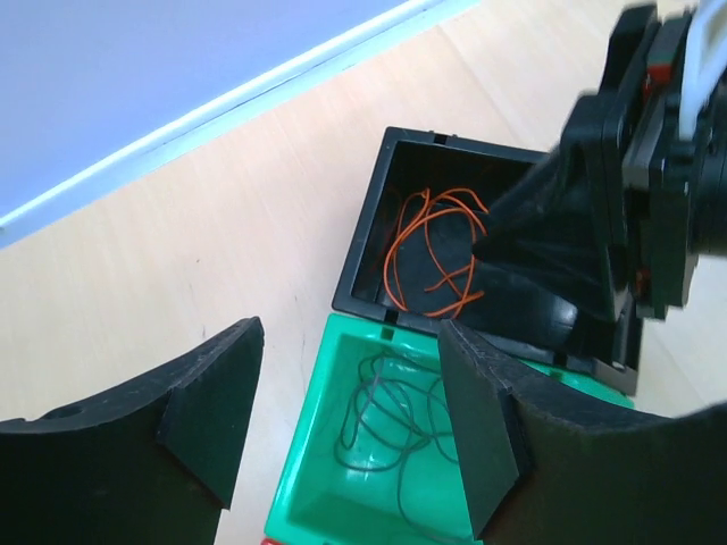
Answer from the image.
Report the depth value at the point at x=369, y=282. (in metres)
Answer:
0.279 m
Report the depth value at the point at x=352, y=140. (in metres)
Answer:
0.365 m
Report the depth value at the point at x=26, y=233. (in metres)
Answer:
0.400 m
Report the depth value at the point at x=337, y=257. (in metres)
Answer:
0.340 m
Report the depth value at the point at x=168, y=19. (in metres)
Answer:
0.317 m
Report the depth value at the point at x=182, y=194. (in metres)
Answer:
0.376 m
